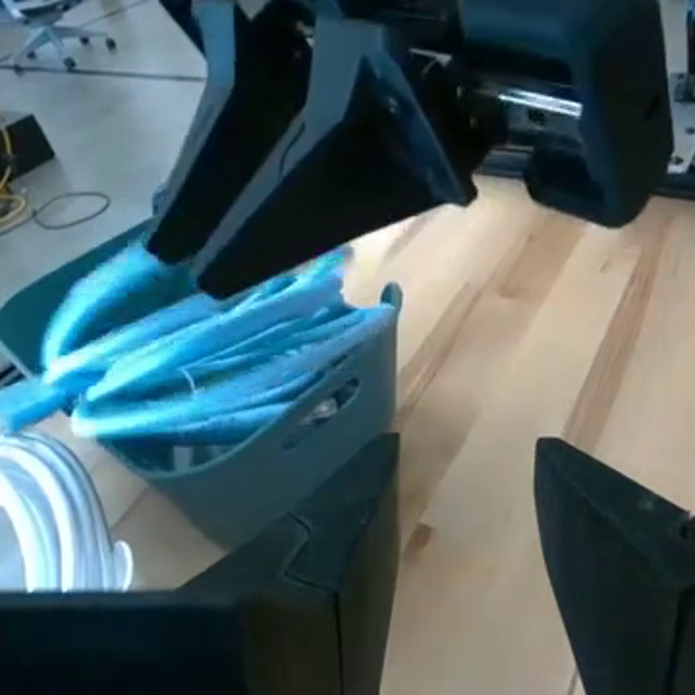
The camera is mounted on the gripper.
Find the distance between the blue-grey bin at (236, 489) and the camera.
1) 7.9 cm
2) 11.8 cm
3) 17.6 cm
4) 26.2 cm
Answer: 4
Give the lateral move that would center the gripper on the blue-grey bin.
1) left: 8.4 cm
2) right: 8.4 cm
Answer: 1
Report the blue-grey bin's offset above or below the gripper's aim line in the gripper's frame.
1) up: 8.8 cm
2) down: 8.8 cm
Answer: 2
